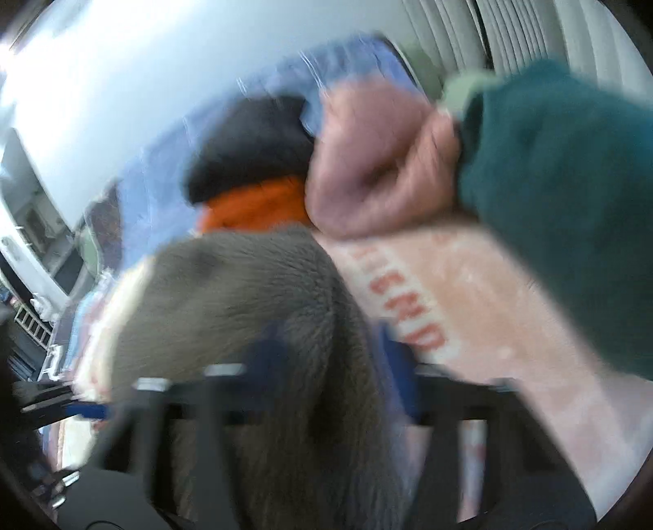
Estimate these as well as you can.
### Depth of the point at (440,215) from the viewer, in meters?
0.252 m

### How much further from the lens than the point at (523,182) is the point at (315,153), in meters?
0.206 m

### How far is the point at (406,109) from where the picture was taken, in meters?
0.240 m

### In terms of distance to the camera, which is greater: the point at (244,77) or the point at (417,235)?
The point at (244,77)

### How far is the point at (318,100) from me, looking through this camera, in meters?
0.816 m

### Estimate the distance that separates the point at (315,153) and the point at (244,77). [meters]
0.897 m

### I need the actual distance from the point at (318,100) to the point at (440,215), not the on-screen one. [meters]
0.815 m

